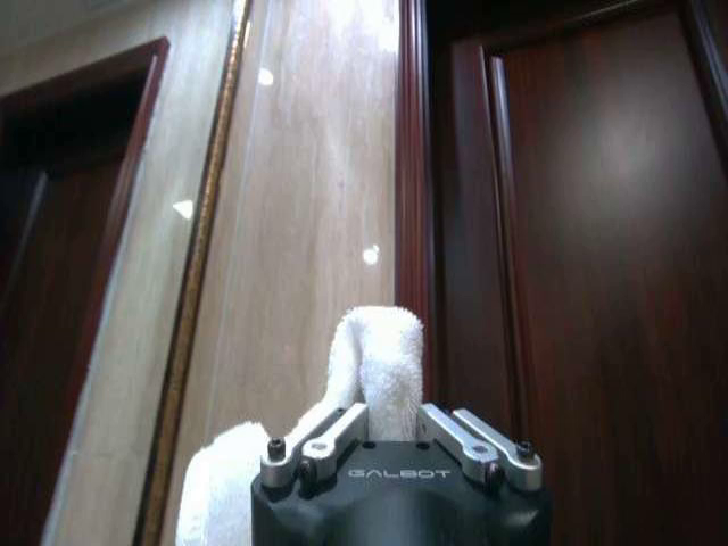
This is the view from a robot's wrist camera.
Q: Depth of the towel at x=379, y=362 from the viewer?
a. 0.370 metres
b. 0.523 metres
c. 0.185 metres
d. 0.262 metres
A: c
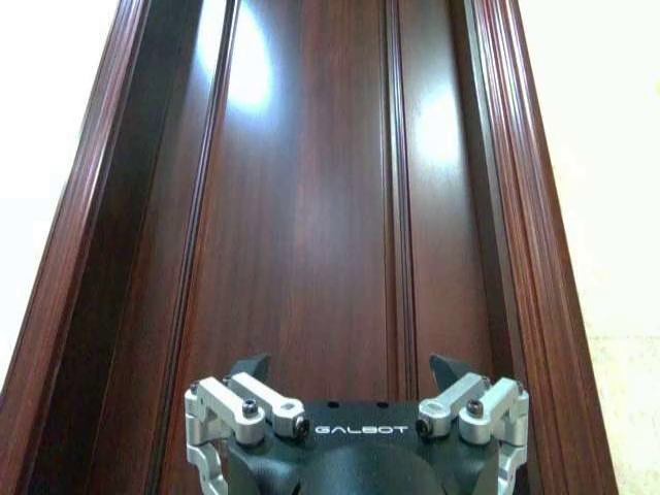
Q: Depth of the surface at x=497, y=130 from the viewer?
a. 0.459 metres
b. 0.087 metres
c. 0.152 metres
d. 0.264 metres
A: a
